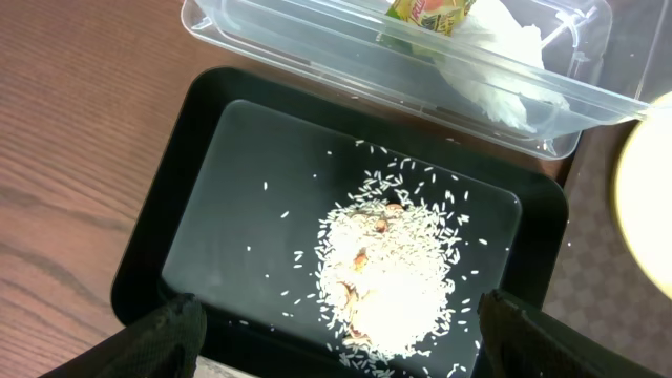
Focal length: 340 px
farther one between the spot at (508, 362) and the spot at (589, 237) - The spot at (589, 237).
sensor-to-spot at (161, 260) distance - 258 millimetres.
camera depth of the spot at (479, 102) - 240 millimetres.
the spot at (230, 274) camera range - 259 millimetres.
